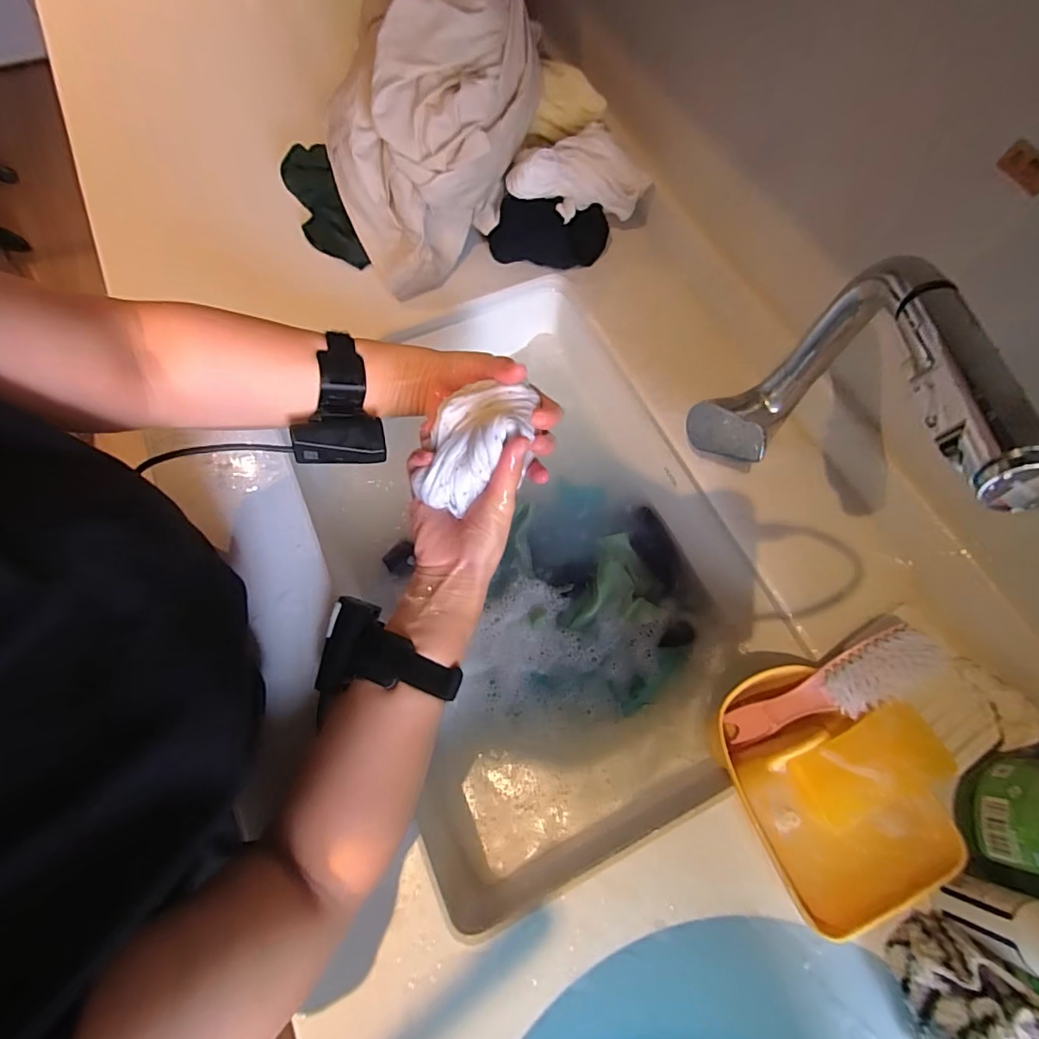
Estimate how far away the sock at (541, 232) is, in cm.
54.3
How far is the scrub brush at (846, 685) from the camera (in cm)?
40.3
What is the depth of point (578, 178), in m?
0.480
